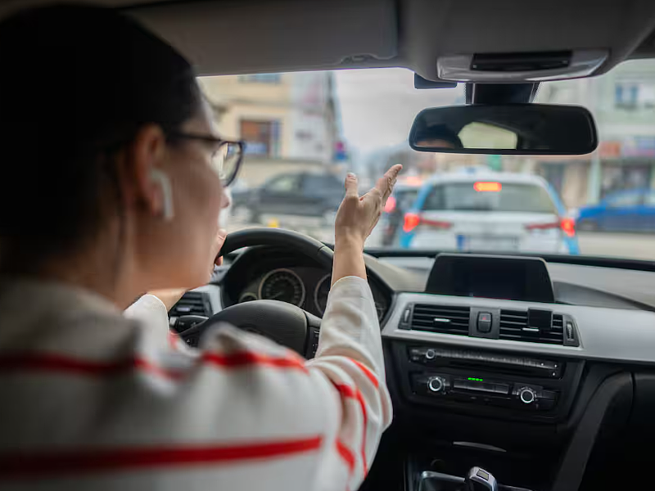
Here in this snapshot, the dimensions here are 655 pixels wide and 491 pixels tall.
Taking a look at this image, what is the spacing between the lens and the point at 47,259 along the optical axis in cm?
83

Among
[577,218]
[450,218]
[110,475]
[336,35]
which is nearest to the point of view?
[110,475]

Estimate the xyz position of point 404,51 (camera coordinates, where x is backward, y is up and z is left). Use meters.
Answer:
(-2.20, 0.79, -0.32)

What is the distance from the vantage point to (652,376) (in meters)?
2.35

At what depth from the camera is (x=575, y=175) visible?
16.9 metres

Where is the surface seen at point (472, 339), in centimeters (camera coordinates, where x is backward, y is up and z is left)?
(-256, -45, -69)

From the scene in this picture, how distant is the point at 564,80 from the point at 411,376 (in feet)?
5.05

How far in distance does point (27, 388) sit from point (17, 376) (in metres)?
0.02

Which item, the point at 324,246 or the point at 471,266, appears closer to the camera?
the point at 324,246

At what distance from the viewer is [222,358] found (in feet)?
2.69

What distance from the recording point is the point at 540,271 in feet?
9.32

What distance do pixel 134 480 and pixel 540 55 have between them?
1921 mm

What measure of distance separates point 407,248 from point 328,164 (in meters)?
18.4

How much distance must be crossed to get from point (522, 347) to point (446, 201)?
2885 millimetres

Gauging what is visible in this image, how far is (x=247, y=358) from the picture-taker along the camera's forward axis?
82cm

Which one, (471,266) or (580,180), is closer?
(471,266)

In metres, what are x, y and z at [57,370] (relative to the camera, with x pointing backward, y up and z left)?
(-0.70, -0.16, 0.35)

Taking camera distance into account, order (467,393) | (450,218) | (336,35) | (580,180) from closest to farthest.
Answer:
1. (336,35)
2. (467,393)
3. (450,218)
4. (580,180)

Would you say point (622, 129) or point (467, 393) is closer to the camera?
point (467, 393)

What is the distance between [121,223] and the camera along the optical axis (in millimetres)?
898

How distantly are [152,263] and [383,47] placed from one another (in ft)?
5.19

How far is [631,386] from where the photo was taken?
7.76 ft

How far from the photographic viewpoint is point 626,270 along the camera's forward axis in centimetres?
323
